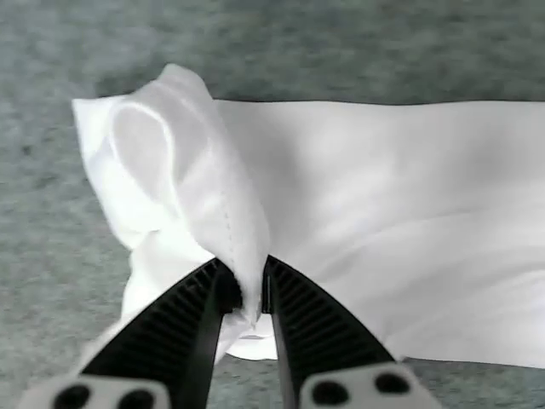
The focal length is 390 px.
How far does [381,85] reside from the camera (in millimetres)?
145

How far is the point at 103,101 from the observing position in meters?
0.14

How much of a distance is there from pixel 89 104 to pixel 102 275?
0.280 ft

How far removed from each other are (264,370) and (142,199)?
0.415 feet

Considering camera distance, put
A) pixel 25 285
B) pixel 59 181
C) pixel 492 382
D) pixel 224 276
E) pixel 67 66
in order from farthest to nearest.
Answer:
pixel 492 382 > pixel 25 285 > pixel 59 181 > pixel 67 66 > pixel 224 276

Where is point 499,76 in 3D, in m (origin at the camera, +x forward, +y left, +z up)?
(0.143, -0.087, 0.046)

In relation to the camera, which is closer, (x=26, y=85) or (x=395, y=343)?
(x=26, y=85)

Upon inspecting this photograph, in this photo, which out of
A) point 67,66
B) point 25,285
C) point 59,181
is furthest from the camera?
point 25,285

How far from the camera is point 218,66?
0.14m

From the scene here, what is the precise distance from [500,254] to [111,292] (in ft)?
0.60

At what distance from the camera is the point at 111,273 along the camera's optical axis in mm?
188

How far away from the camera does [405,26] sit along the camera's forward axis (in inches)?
5.30

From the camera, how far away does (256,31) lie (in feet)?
0.44

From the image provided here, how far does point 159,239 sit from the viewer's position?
0.551 ft

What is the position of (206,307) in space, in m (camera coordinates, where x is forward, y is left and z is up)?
(0.102, 0.015, -0.028)

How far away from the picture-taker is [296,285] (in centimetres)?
10.9

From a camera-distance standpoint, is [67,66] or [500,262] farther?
[500,262]

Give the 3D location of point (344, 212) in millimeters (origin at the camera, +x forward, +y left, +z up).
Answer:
(165, -34, -5)

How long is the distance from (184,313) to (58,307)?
0.437ft

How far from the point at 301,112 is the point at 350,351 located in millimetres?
91

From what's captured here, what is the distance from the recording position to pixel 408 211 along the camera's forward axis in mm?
164

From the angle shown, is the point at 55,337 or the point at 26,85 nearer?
the point at 26,85

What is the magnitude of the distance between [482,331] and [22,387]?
25.9cm
